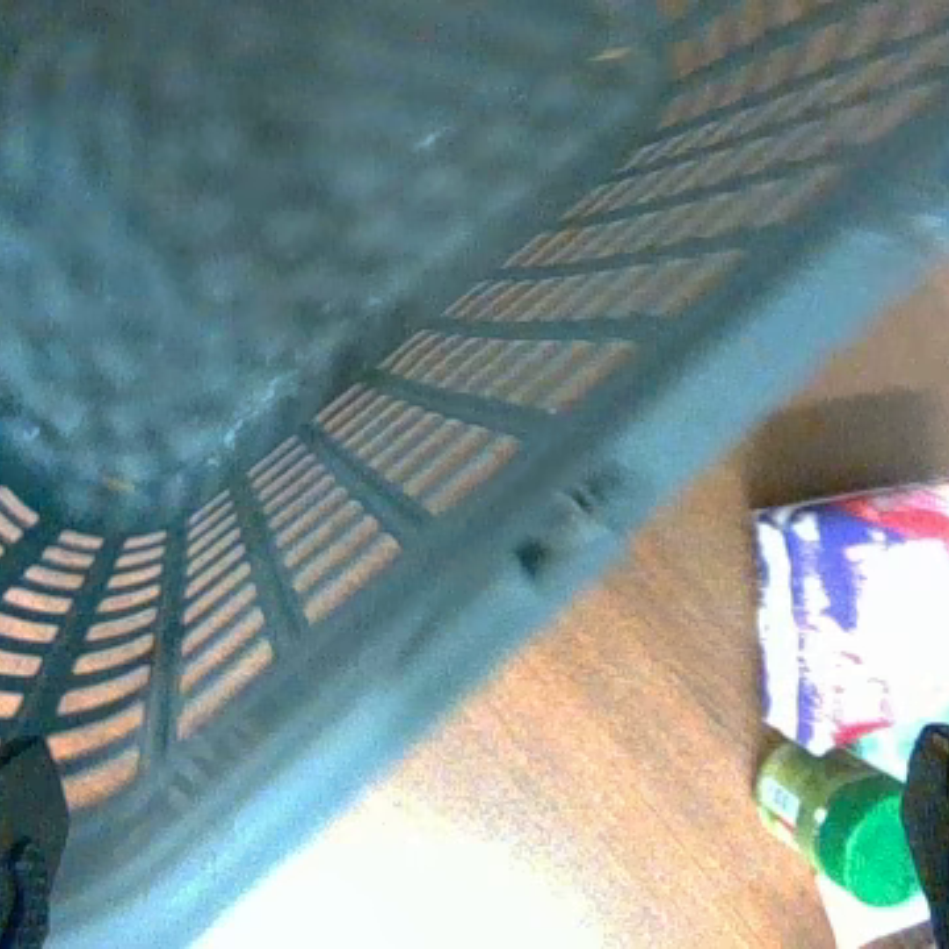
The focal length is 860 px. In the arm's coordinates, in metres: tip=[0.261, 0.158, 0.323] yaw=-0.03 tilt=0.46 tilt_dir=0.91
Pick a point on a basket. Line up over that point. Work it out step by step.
Basket: at (307, 396)
Where the gripper would land: (386, 632)
Offset right in the image ≈ 0.006 m (as if seen from straight overhead; perspective puts the point's pixel left of the landing spot)
Offset up in the image ≈ 0.043 m
Image right, in the arm's axes = (cos(yaw), sin(yaw)) = (cos(-0.03), sin(-0.03)) = (1.000, -0.030)
Image up, in the arm's axes = (-sin(yaw), cos(yaw)) = (0.030, 1.000)
Move = offset right * image right + offset up * image up = 0.006 * (1.000, -0.030) + 0.043 * (0.030, 1.000) = (0.007, 0.043) m
Goal = tip + move = (0.261, 0.158) + (0.007, 0.043) = (0.268, 0.201) m
Distance to move = sqrt(0.007^2 + 0.043^2) = 0.044 m
Lined up to begin with (within 0.02 m)? 0.044 >= 0.02, so no
